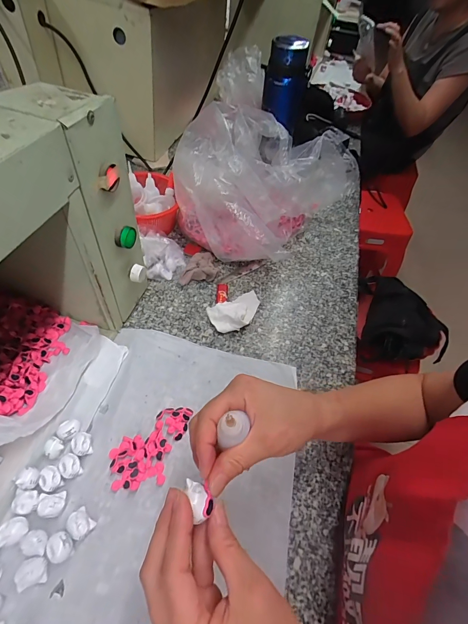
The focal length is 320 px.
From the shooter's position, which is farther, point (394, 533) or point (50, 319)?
point (50, 319)

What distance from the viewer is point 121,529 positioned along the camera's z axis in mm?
333

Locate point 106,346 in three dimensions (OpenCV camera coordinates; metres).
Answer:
(-0.177, 0.048, 0.441)

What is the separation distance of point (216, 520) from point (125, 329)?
320mm

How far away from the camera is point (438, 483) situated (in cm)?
20.0

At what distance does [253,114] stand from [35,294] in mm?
462

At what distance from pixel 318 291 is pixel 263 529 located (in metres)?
0.38

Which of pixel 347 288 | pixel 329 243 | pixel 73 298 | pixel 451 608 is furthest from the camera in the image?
pixel 329 243

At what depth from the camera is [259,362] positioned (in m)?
0.47

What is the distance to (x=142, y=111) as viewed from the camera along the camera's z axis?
2.464 feet

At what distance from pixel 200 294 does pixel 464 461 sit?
1.368 ft

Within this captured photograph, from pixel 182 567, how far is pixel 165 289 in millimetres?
414

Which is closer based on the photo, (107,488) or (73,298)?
(107,488)

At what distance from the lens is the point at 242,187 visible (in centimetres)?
51.6

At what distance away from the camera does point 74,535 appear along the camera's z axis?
12.30 inches

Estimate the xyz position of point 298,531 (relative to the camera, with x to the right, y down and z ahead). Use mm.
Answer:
(70, 239, 346)

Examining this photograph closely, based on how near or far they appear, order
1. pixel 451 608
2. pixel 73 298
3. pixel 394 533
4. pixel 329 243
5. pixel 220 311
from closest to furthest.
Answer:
pixel 451 608, pixel 394 533, pixel 73 298, pixel 220 311, pixel 329 243

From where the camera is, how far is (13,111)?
265 millimetres

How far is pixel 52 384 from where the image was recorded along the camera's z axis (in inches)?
15.73

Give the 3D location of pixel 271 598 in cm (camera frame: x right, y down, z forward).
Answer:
(2.3, 17.2, 19.0)

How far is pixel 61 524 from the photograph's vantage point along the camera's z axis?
0.33 metres

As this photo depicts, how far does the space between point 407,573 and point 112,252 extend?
0.40 metres
